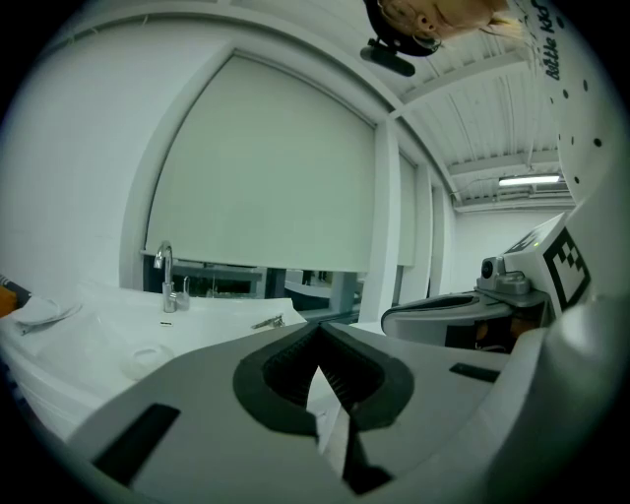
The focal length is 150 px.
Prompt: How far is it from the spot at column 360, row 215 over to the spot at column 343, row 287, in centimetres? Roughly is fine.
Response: 77 centimetres.

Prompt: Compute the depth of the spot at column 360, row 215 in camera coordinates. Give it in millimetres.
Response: 1178 millimetres.

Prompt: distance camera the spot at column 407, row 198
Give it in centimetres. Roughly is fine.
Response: 167 centimetres.

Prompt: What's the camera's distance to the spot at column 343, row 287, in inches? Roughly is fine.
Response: 60 inches.

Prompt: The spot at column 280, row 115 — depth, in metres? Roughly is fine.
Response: 0.77 metres.

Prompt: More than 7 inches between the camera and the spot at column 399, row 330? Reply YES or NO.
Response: NO.

